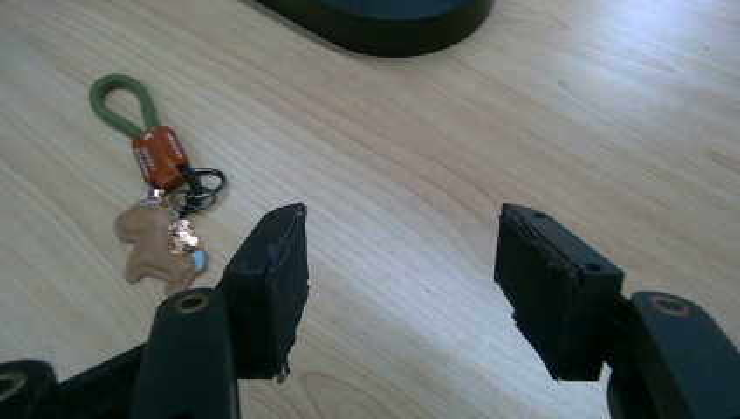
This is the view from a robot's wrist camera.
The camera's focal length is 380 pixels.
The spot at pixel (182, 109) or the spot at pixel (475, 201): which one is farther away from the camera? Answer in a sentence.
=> The spot at pixel (182, 109) is deeper.
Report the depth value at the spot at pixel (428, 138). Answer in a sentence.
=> It's about 22.5 cm away.
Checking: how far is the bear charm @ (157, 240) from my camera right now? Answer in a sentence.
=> Its depth is about 19.5 cm.
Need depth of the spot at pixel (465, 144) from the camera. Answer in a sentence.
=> Its depth is about 22.3 cm.
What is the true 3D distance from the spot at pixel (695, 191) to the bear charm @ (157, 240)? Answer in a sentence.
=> I'd say 29.2 cm.
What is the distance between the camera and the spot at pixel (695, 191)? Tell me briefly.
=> 20.8 cm.
